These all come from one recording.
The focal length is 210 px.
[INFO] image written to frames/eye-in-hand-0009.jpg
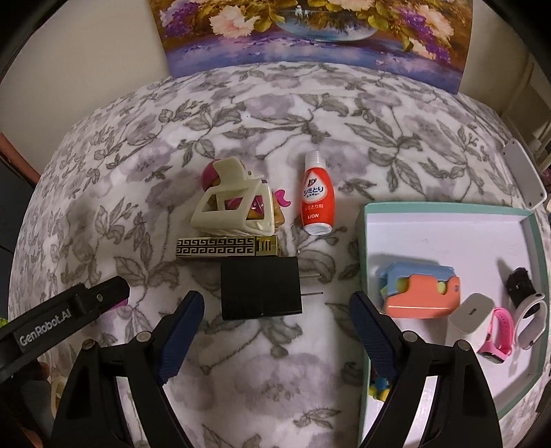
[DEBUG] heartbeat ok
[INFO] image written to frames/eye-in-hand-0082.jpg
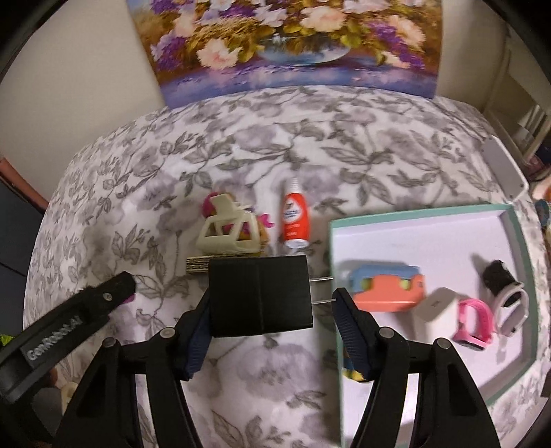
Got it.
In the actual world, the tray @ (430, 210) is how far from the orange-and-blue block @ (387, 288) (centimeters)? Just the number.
9.4
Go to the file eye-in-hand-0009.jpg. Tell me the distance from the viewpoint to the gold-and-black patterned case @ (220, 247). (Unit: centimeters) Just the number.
15.0
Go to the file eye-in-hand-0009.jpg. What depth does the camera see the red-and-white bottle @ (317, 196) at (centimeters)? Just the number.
15.5
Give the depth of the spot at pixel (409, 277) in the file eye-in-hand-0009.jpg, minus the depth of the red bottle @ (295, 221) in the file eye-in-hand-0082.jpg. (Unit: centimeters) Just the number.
-7.3
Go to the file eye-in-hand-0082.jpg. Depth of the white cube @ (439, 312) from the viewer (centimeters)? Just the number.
11.9
